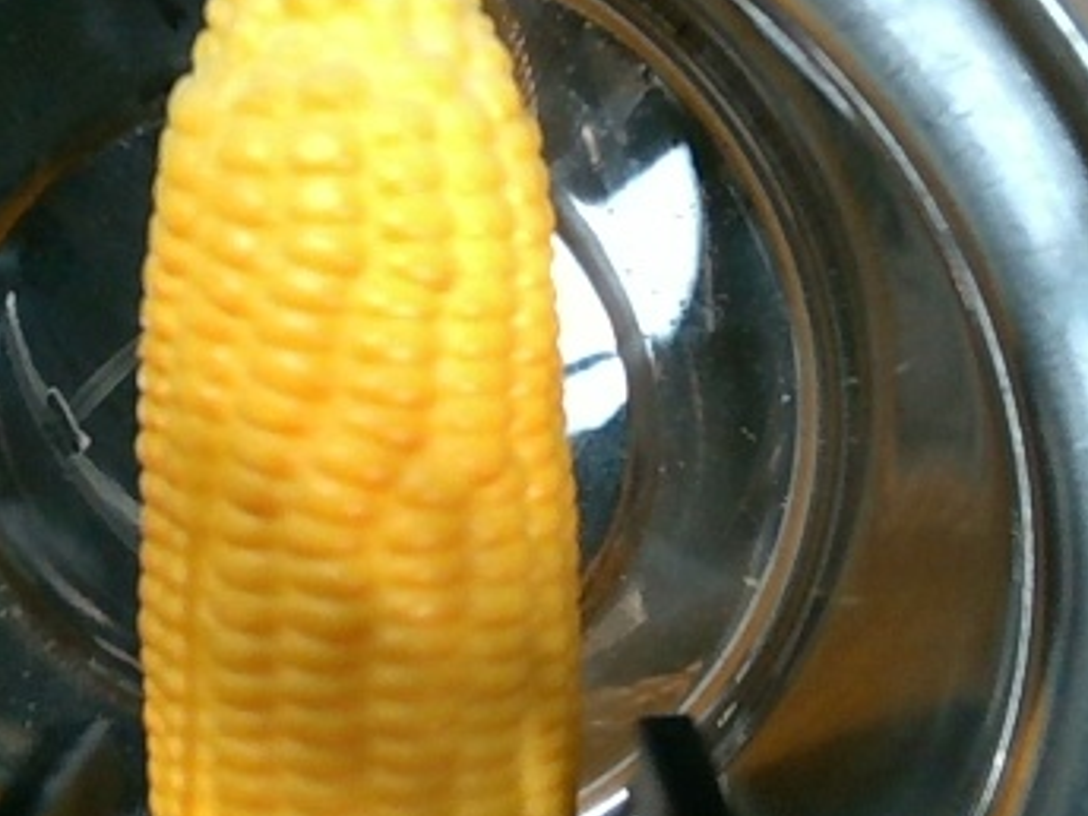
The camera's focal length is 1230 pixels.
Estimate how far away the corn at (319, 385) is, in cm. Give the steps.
Actual size ≈ 4.5 cm
Endpoints: (140, 385), (558, 385)
Size in pixels = 558 - 140 = 418 px
Distance = focal length * actual size / size in pixels = 1230 * 4.5 / 418 = 13.2 cm
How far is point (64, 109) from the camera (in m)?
0.217
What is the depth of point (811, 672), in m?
0.204
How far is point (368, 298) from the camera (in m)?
0.122
